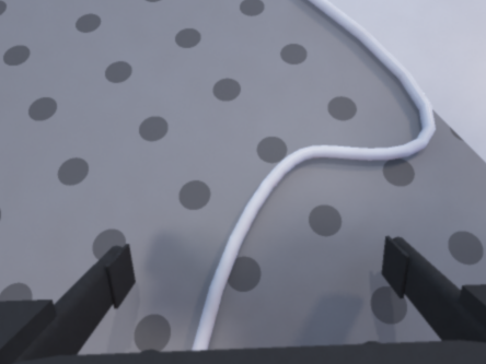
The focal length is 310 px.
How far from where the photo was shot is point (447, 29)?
0.590 ft

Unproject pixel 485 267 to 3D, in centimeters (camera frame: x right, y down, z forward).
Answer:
(10.7, 3.8, 12.5)

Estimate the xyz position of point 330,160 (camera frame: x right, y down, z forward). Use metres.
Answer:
(0.044, -0.010, 0.152)

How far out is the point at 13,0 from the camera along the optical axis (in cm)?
21.5

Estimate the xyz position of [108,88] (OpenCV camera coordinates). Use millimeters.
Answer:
(-73, -51, 181)

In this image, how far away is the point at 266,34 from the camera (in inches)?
7.41

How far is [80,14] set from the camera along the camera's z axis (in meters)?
0.205

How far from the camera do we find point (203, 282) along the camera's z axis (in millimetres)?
133

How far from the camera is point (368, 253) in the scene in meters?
0.132

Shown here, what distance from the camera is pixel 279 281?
0.428 feet

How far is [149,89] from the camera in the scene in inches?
7.02

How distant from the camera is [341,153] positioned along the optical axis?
14.7 cm
